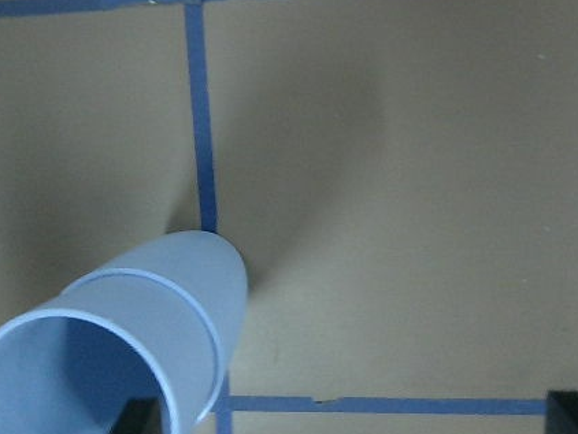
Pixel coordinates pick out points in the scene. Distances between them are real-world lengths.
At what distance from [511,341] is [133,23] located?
0.284 meters

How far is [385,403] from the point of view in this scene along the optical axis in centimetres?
39.4

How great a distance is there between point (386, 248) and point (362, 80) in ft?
0.321

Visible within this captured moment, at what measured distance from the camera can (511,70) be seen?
33.5 cm

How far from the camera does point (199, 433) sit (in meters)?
0.415

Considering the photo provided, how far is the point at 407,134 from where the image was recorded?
352 millimetres

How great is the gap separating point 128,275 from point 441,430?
0.730 ft

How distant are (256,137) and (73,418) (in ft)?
0.563

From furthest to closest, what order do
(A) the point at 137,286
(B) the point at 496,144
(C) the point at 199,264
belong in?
1. (B) the point at 496,144
2. (C) the point at 199,264
3. (A) the point at 137,286

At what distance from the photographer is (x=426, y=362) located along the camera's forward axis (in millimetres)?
384

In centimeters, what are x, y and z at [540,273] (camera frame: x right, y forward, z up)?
(14.3, 36.1, -3.2)

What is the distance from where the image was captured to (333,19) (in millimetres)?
341

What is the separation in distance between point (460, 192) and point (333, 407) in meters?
0.154

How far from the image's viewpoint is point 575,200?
34.8 cm

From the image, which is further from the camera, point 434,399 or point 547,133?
point 434,399

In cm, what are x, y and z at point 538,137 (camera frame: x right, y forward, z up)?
(13.6, 34.2, 4.3)

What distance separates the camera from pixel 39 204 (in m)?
0.391

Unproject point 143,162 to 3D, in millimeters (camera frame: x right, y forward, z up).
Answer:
(-86, 376, 32)

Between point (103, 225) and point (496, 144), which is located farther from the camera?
point (103, 225)

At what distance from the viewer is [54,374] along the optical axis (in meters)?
0.300

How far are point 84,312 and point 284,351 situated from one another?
17.5 cm

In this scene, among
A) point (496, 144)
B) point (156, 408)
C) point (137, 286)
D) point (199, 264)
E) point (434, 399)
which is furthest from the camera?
point (434, 399)
